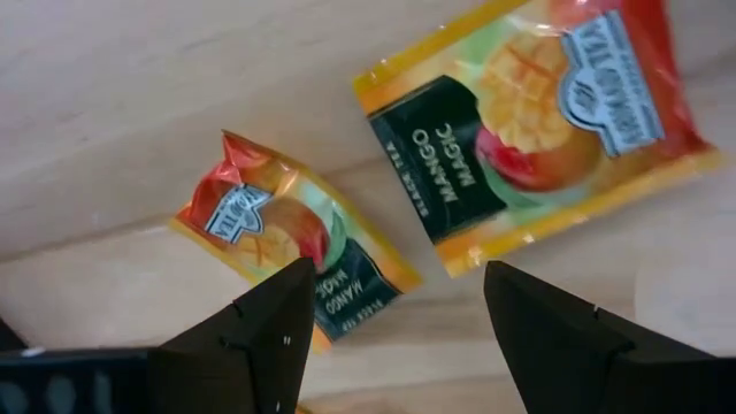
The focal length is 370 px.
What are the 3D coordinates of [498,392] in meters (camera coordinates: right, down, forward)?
(0.053, 0.076, 0.154)

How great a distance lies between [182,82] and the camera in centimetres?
11.5

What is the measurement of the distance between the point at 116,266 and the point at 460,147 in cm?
14.8

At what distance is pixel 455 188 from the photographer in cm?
10.8

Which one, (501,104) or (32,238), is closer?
(501,104)

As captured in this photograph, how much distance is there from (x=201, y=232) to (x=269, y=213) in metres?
0.032

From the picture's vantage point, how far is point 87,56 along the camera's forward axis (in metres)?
0.116

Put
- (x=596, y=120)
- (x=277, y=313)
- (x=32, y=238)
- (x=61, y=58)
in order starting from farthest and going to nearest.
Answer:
1. (x=32, y=238)
2. (x=61, y=58)
3. (x=596, y=120)
4. (x=277, y=313)

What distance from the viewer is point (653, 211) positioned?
0.110m

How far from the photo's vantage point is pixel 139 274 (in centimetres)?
15.6

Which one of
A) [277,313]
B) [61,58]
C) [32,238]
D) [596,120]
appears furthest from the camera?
[32,238]

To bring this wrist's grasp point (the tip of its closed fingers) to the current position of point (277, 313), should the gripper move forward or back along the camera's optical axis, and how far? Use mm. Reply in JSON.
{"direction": "back", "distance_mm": 36}

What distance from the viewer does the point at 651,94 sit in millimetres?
90

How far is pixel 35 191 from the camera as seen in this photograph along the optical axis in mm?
144

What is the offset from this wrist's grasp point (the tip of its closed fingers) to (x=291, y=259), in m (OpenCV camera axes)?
(-0.038, -0.002, 0.020)

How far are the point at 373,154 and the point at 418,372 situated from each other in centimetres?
9.6

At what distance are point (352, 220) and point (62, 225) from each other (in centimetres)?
12.4

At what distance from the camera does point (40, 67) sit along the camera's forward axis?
120 millimetres

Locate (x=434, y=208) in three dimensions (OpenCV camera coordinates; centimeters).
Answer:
(1.9, -0.1, 11.1)

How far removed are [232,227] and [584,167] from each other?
111 mm

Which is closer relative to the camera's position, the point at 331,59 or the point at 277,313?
the point at 277,313

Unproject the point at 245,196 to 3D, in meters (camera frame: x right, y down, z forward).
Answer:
(-0.041, -0.005, 0.122)

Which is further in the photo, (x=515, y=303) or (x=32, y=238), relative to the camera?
(x=32, y=238)

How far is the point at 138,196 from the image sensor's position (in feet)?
0.451

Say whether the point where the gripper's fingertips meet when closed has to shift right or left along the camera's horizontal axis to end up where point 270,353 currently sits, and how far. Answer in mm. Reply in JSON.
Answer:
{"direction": "left", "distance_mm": 29}

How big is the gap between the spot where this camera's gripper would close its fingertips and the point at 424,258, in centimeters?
2.2

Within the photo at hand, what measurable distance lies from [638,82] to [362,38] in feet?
0.229
